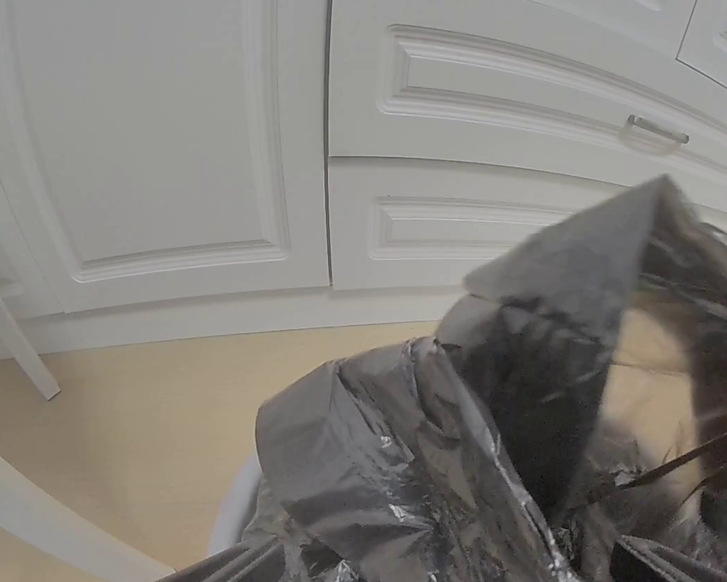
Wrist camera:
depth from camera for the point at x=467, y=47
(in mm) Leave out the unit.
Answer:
324
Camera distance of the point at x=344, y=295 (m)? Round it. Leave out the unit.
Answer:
0.52
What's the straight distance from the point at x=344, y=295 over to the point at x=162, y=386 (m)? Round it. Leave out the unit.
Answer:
0.29
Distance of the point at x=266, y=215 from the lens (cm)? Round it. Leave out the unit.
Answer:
44
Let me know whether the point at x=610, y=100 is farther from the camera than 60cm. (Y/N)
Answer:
N
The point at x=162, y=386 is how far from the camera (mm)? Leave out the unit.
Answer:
483
